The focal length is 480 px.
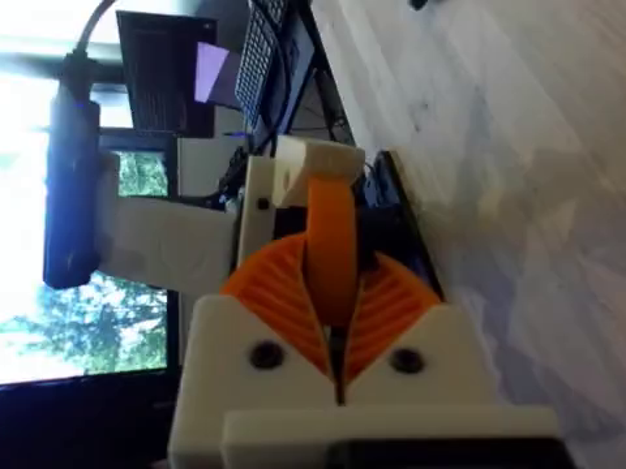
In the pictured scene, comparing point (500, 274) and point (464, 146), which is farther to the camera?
point (464, 146)

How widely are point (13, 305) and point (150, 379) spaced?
5.681 feet

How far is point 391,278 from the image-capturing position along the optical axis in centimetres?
17.2

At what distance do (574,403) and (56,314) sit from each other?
10.881 feet

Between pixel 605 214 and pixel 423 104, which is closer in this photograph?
pixel 605 214

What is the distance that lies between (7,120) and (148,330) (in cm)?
166.9

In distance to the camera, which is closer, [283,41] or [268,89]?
[283,41]

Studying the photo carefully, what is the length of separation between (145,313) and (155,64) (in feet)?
5.933

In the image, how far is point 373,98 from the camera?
0.579m

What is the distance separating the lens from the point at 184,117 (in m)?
2.133

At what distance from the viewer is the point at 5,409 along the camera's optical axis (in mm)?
1580

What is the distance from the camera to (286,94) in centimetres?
103.7

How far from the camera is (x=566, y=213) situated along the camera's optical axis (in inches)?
11.42

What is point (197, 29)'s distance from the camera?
1.800 m

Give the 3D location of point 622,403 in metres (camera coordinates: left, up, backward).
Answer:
(-0.169, -0.092, -0.256)

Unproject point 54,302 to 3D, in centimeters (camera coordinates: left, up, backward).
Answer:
(163.6, -43.3, -308.2)

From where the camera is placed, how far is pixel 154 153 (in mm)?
3349

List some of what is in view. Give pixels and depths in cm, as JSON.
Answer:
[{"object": "orange block", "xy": [329, 254], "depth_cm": 18.1}]
